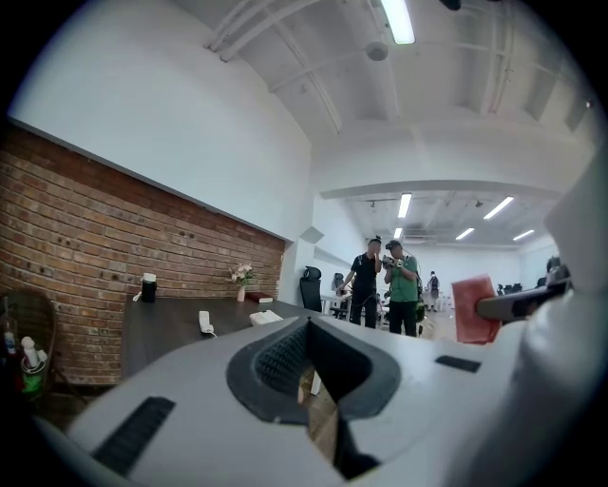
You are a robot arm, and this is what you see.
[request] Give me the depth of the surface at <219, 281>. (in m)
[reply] about 1.051 m
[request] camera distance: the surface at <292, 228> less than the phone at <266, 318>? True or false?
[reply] false
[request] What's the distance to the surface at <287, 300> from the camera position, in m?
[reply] about 1.611 m
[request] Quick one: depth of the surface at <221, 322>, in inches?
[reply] about 24.0 in
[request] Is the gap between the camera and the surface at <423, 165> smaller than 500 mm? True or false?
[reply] false
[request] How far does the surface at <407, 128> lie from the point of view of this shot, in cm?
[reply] about 135.8 cm
